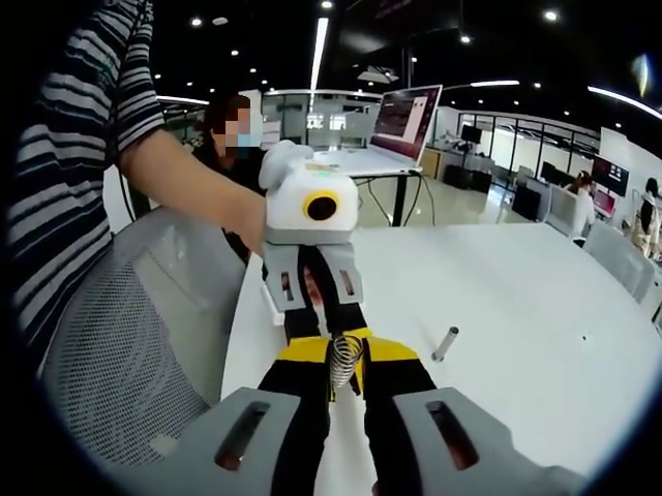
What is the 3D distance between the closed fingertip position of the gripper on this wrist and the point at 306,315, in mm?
38

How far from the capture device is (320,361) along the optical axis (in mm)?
88

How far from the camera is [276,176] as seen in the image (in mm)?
164

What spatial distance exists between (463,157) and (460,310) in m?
5.232

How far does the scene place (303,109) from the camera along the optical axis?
4.700 m

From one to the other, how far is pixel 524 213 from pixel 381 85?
453.4 cm

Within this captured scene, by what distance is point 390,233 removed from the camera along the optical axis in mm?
532

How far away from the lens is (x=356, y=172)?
0.493 m

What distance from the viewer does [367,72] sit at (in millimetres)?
3938

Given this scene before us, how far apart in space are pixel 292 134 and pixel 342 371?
5.723 m

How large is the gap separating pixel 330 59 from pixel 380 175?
4848 mm

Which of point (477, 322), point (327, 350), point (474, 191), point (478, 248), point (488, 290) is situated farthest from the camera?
point (474, 191)

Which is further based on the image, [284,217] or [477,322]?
[477,322]

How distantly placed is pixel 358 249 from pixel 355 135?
17.119ft

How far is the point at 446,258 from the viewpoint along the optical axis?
1.425 ft

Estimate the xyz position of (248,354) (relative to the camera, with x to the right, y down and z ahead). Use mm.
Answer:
(-112, 137, 231)

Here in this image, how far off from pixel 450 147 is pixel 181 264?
19.191ft

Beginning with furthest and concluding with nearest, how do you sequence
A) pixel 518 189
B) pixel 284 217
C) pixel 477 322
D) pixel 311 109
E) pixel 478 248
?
pixel 311 109, pixel 518 189, pixel 478 248, pixel 477 322, pixel 284 217

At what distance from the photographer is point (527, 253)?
0.456 m

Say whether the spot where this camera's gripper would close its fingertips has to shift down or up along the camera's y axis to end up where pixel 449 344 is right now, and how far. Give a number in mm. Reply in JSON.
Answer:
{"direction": "down", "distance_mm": 49}

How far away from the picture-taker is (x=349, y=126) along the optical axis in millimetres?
4837

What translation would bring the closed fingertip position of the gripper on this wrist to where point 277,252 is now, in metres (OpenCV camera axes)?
(-0.054, -0.055, 0.049)

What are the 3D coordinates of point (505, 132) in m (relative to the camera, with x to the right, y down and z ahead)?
(4.218, -2.846, 3.809)

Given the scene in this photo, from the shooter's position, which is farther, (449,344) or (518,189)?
(518,189)

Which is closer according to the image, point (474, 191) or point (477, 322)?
point (477, 322)

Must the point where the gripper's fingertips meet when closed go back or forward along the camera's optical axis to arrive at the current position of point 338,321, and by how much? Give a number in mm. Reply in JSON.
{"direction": "forward", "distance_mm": 31}

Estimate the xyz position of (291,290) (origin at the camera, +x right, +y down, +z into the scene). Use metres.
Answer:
(-0.036, 0.034, 0.159)
